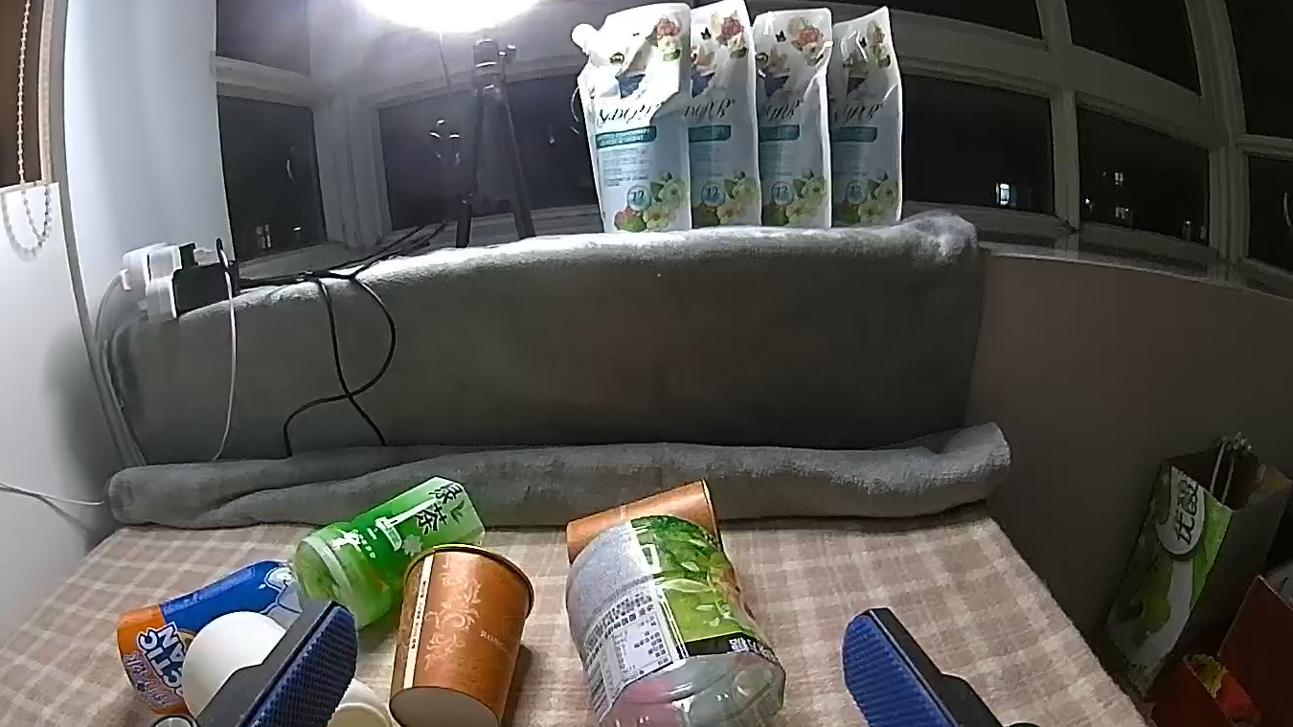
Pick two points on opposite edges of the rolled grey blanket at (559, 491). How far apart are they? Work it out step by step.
True size ~ 5.7 cm
Endpoints: (558, 446), (561, 525)
Size in the image = sqrt((561 - 558)**2 + (525 - 446)**2) = 79 px
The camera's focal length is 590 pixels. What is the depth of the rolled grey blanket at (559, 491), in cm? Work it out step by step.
Distance = focal length * true size / size in the image = 590 * 5.7 / 79 = 42.6 cm
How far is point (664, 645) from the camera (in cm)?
20.8
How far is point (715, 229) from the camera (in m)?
0.419
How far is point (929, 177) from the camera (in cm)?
100.7
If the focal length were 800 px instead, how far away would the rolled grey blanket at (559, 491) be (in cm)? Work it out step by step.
Distance = focal length * true size / size in the image = 800 * 5.7 / 79 = 57.7 cm
